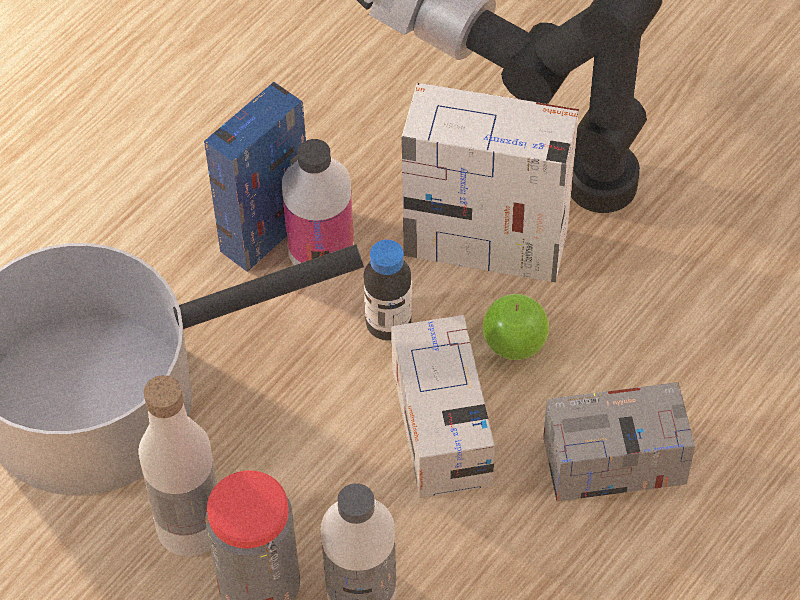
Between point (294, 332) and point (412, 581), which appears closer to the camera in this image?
point (412, 581)

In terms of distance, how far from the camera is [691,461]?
1.817 m

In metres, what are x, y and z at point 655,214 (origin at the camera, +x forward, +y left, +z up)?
(2.020, -0.250, 0.084)

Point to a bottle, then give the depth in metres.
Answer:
[316, 203], 1.893 metres

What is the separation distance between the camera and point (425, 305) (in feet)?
6.442

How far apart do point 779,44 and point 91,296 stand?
760 mm

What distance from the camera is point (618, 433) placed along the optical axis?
5.913 feet

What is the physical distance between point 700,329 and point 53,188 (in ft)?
2.132

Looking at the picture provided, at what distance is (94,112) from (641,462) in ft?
2.248

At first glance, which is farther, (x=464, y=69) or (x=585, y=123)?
(x=464, y=69)

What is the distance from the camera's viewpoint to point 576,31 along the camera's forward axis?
72.63 inches

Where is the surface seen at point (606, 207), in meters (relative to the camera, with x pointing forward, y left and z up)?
(2.009, -0.201, 0.090)

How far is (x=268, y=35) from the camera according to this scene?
2.154 meters

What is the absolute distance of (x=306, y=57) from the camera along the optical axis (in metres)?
2.137

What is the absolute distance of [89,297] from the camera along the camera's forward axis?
1.932 metres

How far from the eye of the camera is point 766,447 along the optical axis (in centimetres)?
187.3

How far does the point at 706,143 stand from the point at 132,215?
1.890 feet

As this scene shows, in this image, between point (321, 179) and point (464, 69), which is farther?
point (464, 69)
